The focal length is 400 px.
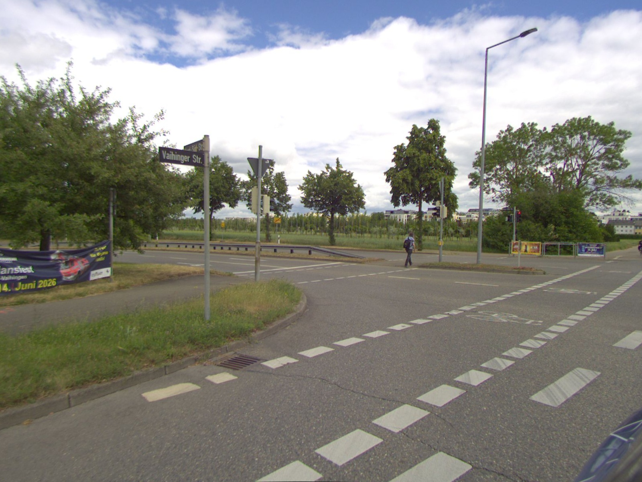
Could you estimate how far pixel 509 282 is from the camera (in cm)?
1382

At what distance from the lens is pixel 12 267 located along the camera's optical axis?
7660 millimetres

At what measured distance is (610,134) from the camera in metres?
37.7

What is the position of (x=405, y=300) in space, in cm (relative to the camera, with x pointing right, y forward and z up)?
(206, 989, -140)

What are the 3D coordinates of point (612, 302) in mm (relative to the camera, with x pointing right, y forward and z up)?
(6647, 9444, -1348)

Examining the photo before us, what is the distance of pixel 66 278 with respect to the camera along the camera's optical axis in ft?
29.4

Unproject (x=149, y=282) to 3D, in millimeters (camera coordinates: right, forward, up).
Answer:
(-5725, 13070, -1324)

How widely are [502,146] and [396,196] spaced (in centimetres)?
1276

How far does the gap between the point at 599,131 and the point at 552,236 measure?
11.4 m

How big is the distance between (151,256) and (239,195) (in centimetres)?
2109

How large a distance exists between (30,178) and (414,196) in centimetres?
3248

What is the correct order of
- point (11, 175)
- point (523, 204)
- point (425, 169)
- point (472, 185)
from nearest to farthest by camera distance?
1. point (11, 175)
2. point (425, 169)
3. point (523, 204)
4. point (472, 185)

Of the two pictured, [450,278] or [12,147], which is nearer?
[12,147]

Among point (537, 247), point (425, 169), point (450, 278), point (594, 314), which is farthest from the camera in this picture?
point (425, 169)

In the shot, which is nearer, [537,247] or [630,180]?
[537,247]

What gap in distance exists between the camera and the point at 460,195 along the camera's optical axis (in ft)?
109

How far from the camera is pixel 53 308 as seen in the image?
23.3 feet

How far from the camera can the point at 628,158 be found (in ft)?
134

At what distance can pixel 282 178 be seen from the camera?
47.0 m

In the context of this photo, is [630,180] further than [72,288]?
Yes

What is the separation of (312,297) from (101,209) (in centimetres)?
665

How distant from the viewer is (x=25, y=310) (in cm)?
682

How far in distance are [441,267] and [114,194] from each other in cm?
1476
